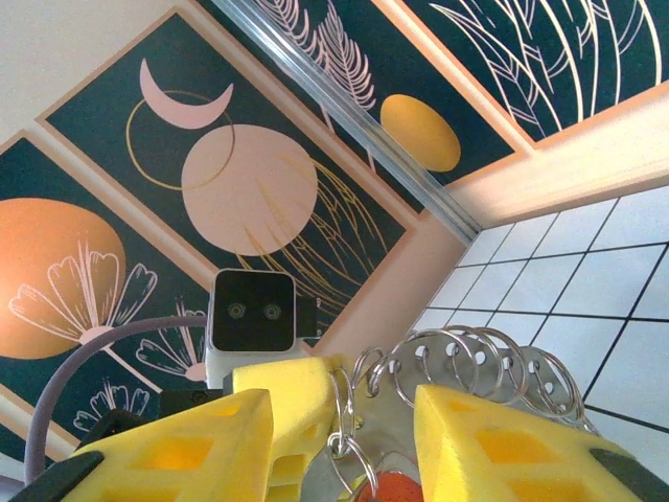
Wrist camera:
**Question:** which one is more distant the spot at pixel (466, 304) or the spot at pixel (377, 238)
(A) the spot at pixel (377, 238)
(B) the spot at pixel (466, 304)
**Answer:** (A)

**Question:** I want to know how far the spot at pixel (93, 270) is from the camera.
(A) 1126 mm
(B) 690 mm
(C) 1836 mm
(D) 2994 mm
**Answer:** (B)

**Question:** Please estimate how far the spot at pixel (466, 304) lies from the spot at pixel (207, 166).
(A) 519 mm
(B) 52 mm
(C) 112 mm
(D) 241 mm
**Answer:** (A)

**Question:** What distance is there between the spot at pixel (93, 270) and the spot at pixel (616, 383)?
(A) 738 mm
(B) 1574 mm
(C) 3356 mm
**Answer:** (A)

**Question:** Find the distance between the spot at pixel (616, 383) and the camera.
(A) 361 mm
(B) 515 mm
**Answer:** (A)

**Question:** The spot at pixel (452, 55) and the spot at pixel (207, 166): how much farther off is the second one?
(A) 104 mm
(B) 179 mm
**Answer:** (B)

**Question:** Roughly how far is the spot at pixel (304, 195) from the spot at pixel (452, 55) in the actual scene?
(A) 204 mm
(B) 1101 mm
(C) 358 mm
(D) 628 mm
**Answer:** (C)

